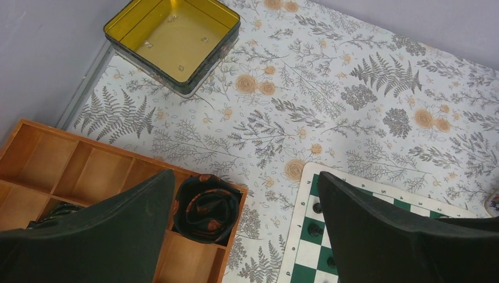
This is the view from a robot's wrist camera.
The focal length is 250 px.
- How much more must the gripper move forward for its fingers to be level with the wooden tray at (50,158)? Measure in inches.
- 6.0in
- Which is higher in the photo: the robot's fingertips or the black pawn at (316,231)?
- the robot's fingertips
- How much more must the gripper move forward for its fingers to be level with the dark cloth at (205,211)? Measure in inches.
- 2.9in
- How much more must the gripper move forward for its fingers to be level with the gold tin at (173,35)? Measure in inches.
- 15.2in
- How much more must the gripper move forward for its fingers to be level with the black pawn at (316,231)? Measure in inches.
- 2.9in
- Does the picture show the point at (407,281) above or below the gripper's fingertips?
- below
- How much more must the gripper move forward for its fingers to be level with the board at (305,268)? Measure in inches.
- 0.9in
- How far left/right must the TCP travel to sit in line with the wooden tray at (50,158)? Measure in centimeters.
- left 31.0cm
